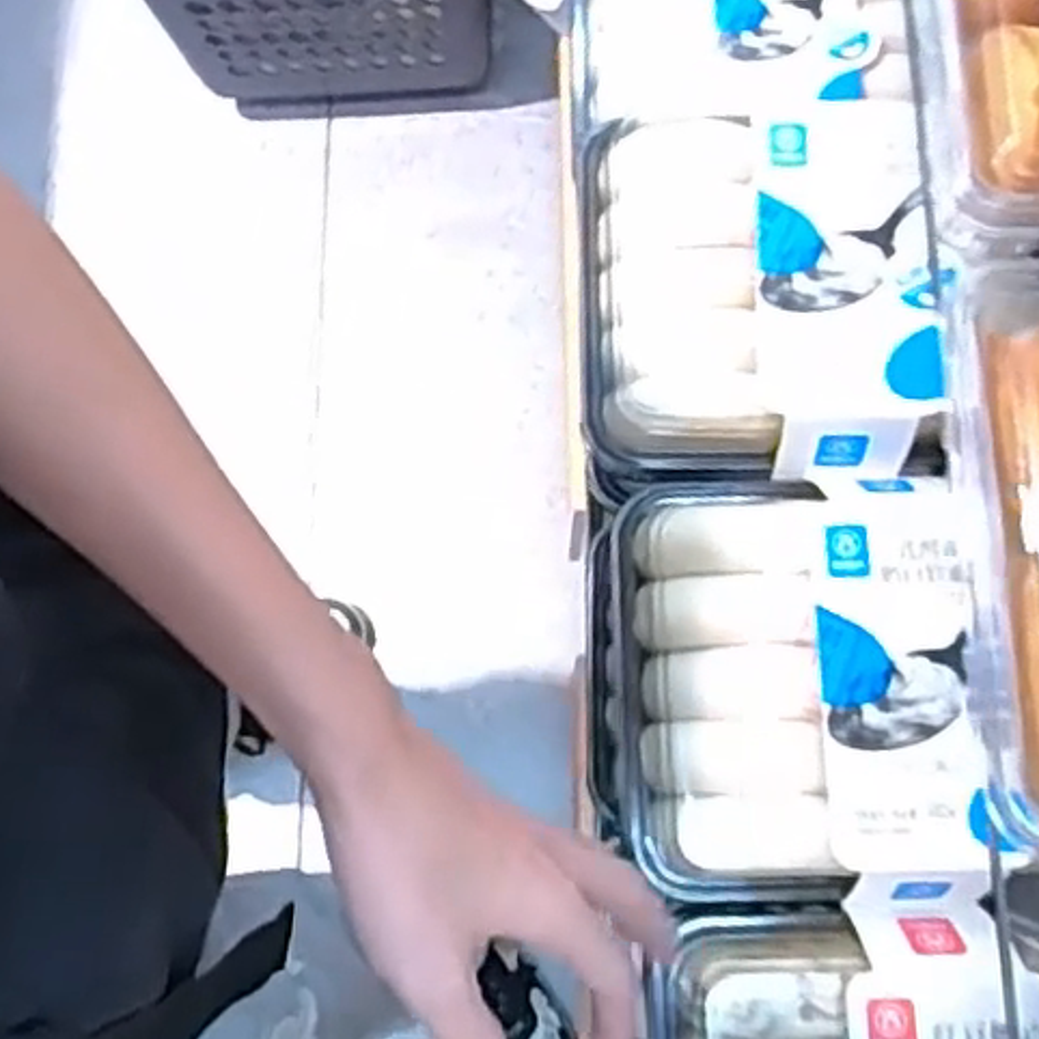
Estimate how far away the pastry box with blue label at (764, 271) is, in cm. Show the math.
Edges: (743, 115), (743, 478)
Physical span ≈ 15.1 cm
Span in pixels = 478 − 115 = 363 px
Focal length ≈ 1240 px
Depth = focal length × physical span ÷ span in pixels = 1240 × 15.1 ÷ 363 = 51.6 cm
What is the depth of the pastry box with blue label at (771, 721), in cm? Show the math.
Edges: (782, 485), (785, 906)
Physical span ≈ 16.2 cm
Span in pixels = √((785 − 782)² + (906 − 485)²) = 421 px
Depth = focal length × physical span ÷ span in pixels = 1240 × 16.2 ÷ 421 = 47.7 cm
